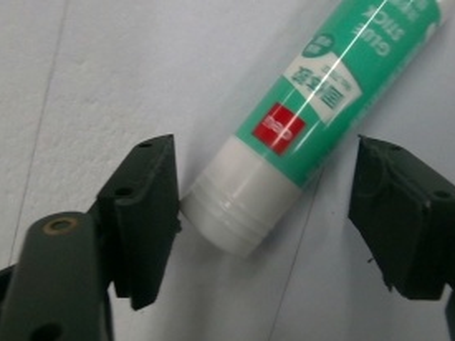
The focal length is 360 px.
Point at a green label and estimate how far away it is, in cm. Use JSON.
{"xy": [366, 42], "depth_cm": 8.8}
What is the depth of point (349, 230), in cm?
11.7
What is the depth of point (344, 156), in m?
0.12
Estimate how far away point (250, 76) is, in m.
0.11
